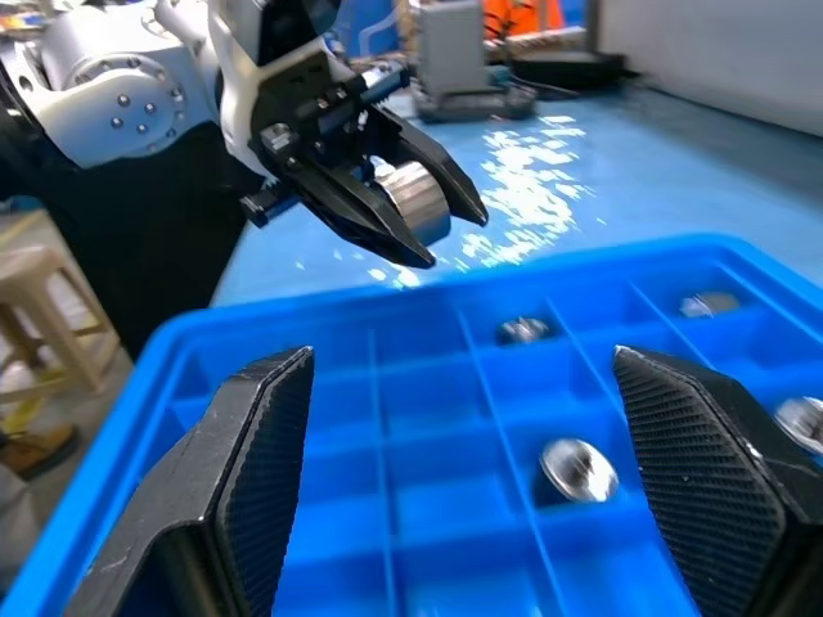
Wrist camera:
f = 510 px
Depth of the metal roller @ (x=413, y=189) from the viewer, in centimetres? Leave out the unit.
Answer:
20.6
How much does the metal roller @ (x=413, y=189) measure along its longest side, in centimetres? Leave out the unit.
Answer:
3.5
